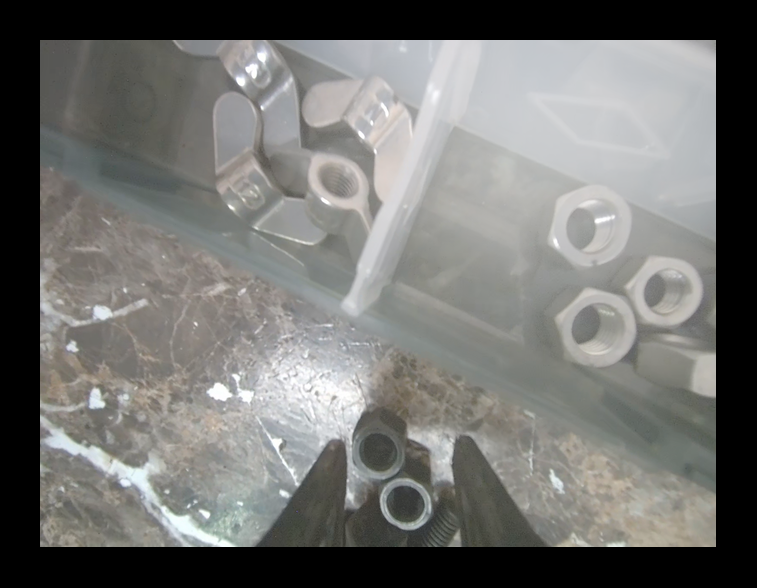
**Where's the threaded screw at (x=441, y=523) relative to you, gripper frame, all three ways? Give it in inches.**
0.7 right, 1.5 down and 0.0 back

